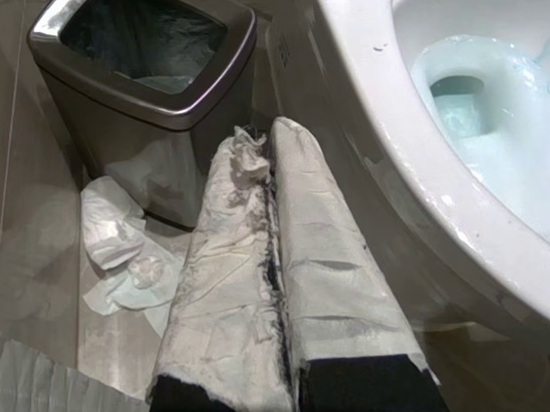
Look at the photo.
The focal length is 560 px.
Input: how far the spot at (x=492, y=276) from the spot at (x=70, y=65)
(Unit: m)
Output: 0.48
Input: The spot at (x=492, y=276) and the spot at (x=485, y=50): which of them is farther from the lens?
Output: spot at (x=485, y=50)
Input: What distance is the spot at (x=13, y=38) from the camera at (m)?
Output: 0.62
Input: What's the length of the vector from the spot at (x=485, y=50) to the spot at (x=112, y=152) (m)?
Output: 0.48
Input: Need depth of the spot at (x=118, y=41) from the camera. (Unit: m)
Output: 0.76
